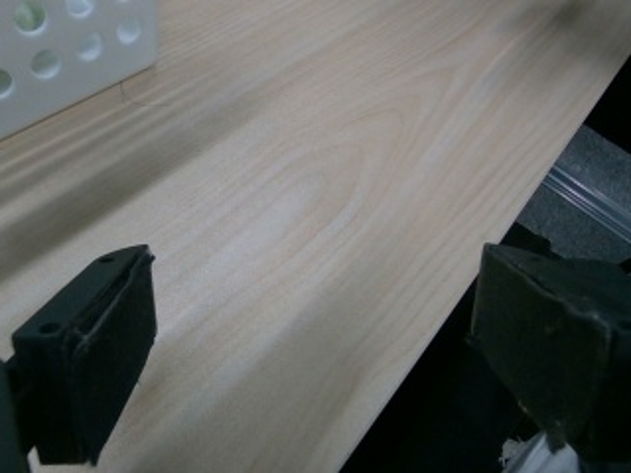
Operator: What's the difference between how far point column 210, row 251 is and how far point column 527, row 286 is from the camera? Round it.
Robot: Roughly 5 centimetres farther from the camera.
Operator: So how far away from us is point column 464, row 36 in this picture? Round it.
Robot: That's 22 centimetres.
Operator: Less than 20 centimetres from the camera: is that where point column 81, row 148 is?
Robot: yep
Operator: How far is point column 493, row 184 from where the picture was taken? Round it.
Robot: About 18 centimetres from the camera.
Operator: What distance is point column 430, row 101 from the camera at? Round it.
Robot: 19 centimetres from the camera.
Operator: Estimate the distance between the camera and point column 387, row 97. Round it.
Robot: Close to 19 centimetres.
